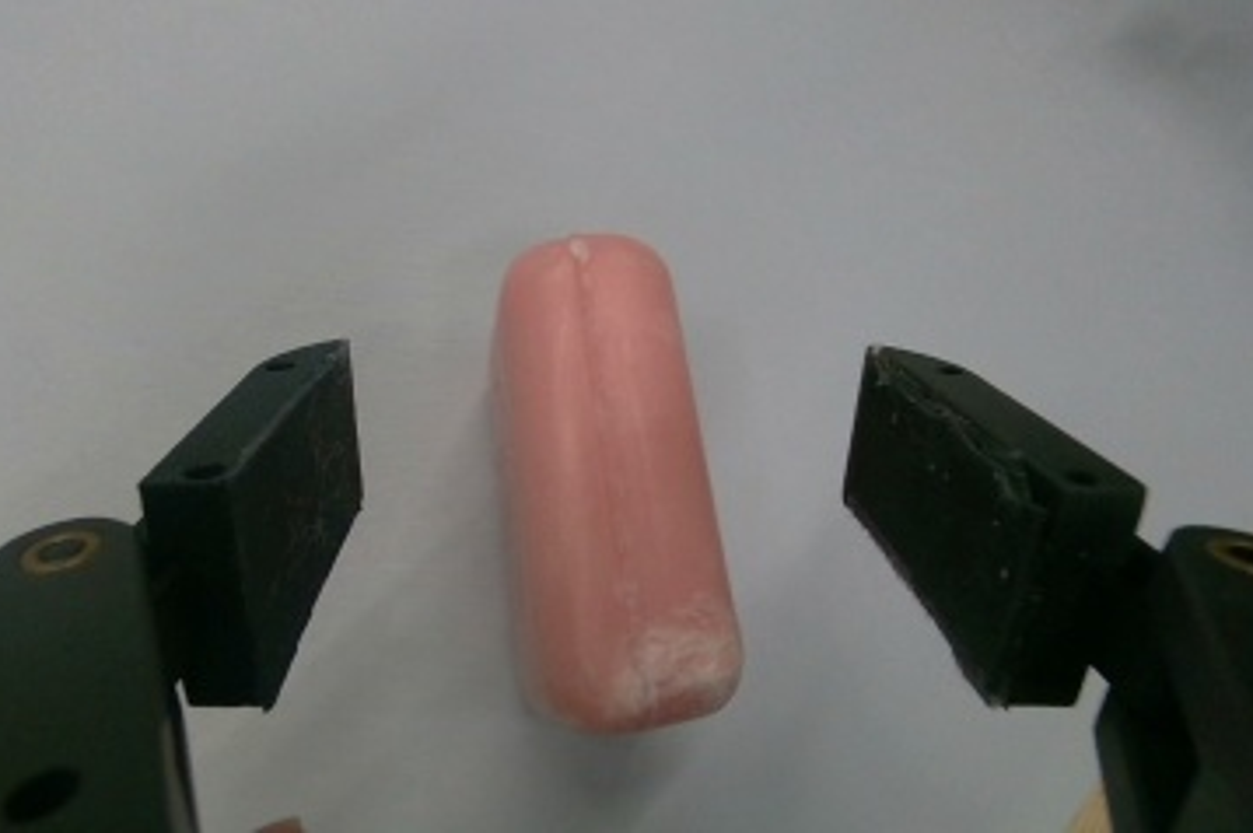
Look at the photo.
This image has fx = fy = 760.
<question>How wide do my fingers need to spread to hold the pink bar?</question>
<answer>approx. 3cm</answer>
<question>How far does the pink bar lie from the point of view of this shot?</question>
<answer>approx. 10cm</answer>
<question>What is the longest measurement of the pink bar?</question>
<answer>approx. 8cm</answer>
